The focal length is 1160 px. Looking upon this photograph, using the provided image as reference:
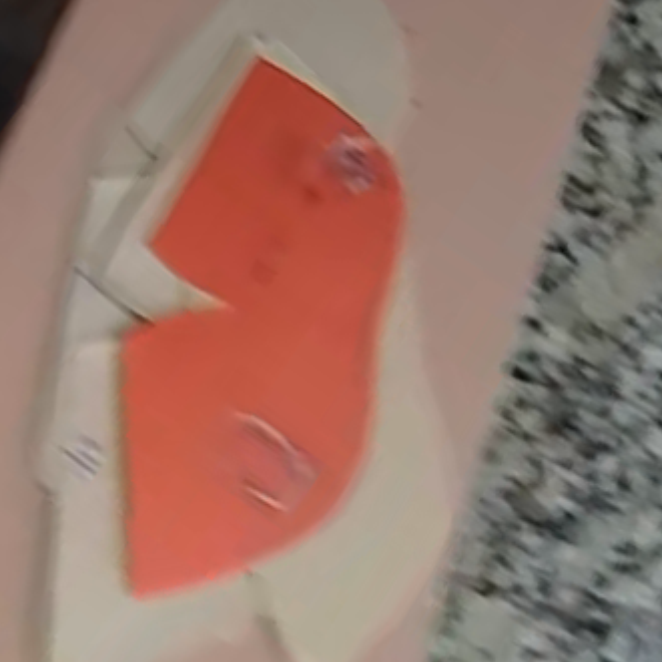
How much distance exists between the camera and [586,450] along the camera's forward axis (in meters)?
0.321

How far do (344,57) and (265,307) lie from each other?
85 millimetres

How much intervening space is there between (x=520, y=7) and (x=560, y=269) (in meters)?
0.089

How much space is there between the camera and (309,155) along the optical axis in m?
0.337

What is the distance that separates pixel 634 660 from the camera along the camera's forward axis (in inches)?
12.05

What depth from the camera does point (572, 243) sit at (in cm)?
33.9

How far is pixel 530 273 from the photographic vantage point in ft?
1.103

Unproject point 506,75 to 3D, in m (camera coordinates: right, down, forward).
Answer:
(0.055, -0.080, 0.356)

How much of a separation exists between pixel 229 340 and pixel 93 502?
0.182 feet

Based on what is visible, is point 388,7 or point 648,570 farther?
point 388,7

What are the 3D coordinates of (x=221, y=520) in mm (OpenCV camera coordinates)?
(-28, 49, 312)

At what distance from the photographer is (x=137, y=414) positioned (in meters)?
0.318

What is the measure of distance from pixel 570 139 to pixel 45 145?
157mm

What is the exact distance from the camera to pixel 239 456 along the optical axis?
1.031ft

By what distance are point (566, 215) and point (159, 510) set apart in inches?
5.68

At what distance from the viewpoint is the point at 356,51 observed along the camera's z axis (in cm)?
35.3

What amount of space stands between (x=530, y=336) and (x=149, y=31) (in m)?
0.149

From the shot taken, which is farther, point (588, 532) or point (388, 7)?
point (388, 7)

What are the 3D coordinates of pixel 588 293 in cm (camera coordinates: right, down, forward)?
(7.5, -1.1, 33.4)

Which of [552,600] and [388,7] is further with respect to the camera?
[388,7]

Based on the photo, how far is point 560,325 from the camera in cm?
33.2
